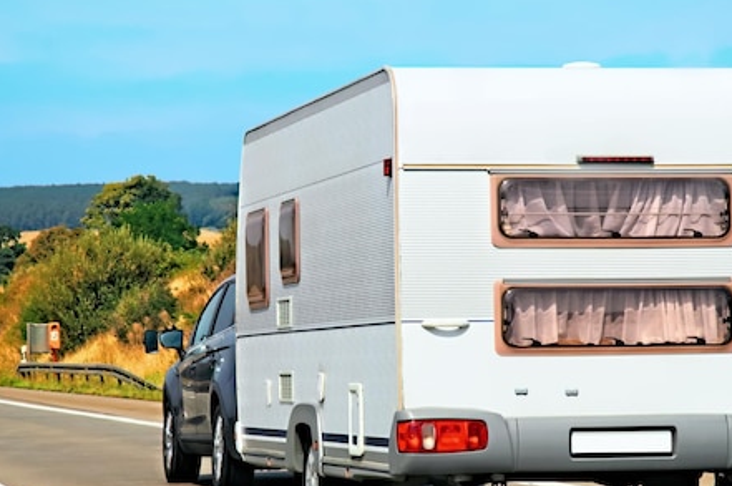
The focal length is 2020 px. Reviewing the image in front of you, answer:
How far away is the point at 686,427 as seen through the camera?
1176 cm

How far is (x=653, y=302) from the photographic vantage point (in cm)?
1197

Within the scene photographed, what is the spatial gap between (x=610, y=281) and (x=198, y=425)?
684cm

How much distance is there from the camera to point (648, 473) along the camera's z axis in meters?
11.8

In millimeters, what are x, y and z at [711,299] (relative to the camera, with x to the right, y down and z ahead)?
(2058, 336, 12034)

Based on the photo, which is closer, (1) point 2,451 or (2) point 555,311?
(2) point 555,311

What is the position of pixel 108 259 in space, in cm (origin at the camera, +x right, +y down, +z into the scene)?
(-891, 58, 7008)

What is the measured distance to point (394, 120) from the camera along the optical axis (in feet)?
38.1

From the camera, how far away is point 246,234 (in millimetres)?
14870

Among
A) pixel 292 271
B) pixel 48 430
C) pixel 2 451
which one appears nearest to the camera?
pixel 292 271

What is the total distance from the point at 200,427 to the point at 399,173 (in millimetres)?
6764

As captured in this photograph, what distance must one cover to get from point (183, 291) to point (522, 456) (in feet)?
183

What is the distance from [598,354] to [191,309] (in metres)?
50.6

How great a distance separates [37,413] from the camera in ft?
116

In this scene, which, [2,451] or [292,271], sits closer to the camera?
[292,271]

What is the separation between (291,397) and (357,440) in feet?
5.51

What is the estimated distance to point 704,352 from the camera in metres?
11.9

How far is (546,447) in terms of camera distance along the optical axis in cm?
1160

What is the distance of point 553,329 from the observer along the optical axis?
1184 cm

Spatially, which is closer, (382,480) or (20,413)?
(382,480)

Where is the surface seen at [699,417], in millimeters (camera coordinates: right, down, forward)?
(1949, 1018, 11783)

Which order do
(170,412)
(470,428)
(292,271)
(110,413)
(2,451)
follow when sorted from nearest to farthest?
(470,428), (292,271), (170,412), (2,451), (110,413)

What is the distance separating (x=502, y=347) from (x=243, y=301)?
3772 millimetres
